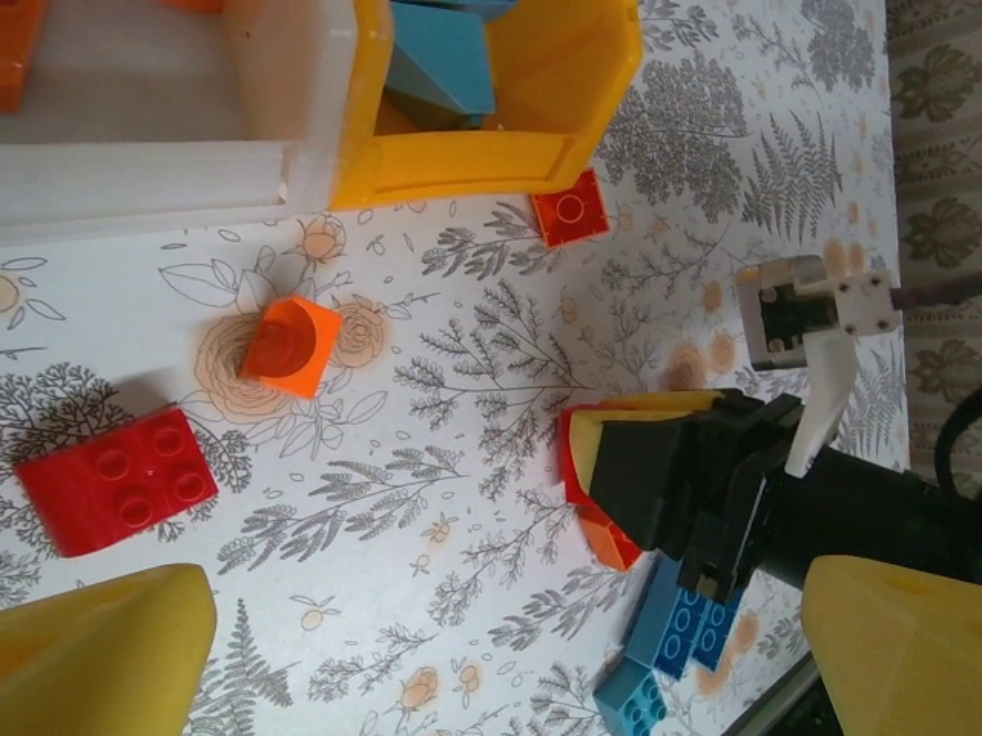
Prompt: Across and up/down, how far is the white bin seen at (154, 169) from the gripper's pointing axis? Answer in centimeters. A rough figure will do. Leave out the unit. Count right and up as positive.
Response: (-10, 5)

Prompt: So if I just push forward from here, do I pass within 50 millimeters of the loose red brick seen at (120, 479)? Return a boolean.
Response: False

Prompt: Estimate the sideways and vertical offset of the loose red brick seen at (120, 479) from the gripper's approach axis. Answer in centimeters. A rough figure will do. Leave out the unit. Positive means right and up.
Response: (-12, -4)

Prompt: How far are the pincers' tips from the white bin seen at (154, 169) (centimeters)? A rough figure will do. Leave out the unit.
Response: 15

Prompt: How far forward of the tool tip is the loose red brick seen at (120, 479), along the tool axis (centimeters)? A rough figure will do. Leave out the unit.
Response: 8

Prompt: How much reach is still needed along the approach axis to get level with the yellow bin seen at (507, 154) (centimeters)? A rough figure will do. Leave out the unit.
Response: 18

